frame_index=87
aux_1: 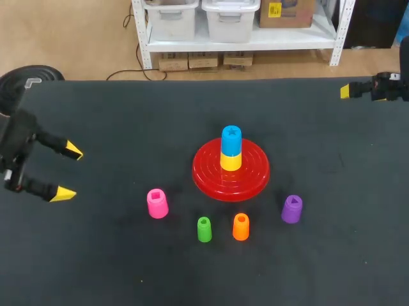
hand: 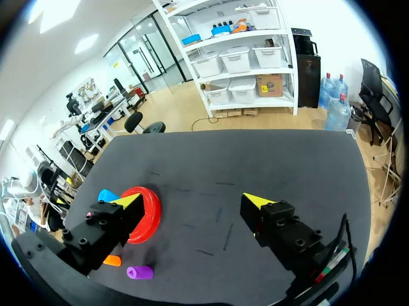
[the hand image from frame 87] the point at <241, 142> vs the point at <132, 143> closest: the point at <241, 142>
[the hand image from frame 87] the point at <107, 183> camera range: 18.8 inches
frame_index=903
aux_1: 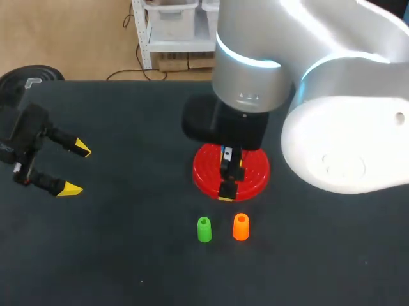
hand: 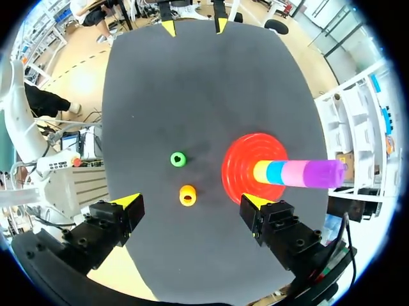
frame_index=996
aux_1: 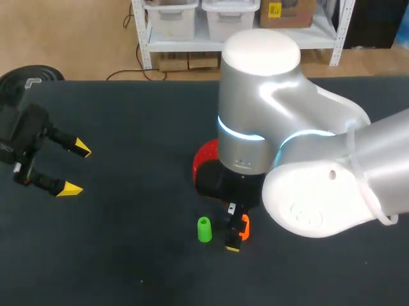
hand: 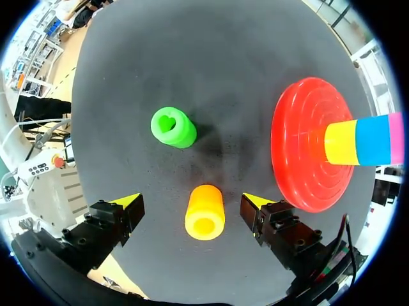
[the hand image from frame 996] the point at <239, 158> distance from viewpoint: 4.9 inches
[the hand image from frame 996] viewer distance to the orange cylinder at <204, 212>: 3.0 inches
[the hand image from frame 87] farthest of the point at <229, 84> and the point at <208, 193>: the point at <229, 84>
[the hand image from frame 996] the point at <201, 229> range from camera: 3.0 inches
